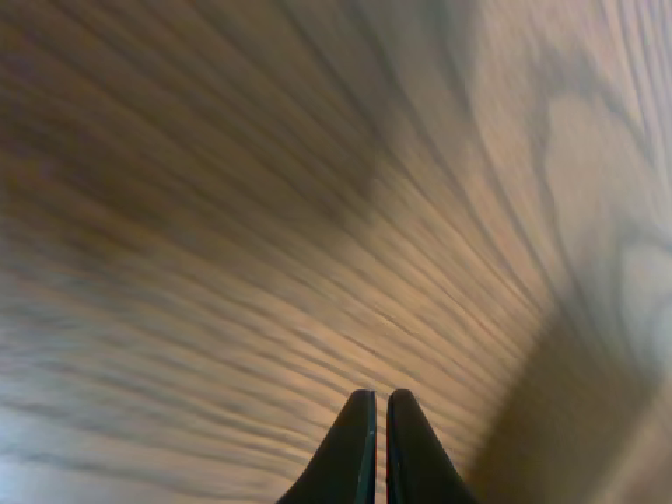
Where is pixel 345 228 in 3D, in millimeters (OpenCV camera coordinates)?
(3, -7, 131)

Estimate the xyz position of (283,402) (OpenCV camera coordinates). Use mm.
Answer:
(-16, 46, 139)

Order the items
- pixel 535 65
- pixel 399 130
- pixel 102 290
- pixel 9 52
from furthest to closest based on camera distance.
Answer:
pixel 535 65 → pixel 399 130 → pixel 102 290 → pixel 9 52

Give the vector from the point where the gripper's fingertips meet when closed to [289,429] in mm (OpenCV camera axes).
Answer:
(-23, 22, 49)

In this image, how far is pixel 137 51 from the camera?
0.092m

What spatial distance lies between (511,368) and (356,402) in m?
0.144

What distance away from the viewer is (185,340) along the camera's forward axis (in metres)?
0.117

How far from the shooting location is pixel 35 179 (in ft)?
0.299

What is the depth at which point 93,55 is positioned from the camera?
3.51 inches

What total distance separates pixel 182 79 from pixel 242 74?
13 millimetres

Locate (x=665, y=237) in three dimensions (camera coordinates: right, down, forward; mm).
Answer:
(196, -9, 251)

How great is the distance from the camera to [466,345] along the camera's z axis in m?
0.180

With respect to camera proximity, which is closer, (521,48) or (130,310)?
(130,310)

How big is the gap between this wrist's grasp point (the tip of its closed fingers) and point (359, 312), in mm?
51

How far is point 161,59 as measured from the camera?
9.5 cm

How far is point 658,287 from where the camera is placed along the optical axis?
0.884 feet

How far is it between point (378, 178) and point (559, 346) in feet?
0.501

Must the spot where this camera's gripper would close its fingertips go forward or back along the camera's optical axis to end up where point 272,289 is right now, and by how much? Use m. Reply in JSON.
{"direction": "forward", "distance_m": 0.030}

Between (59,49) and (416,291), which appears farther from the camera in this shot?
(416,291)

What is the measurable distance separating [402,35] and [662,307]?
276 millimetres

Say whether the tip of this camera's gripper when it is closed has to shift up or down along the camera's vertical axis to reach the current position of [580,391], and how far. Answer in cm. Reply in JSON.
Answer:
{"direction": "down", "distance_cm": 4.8}

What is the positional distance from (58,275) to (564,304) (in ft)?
0.670

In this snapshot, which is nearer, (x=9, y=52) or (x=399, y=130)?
(x=9, y=52)

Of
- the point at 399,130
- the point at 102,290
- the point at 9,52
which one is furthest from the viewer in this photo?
the point at 399,130

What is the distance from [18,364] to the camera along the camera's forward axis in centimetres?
10.0

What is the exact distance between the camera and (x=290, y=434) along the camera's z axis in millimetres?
145

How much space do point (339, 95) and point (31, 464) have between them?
112mm
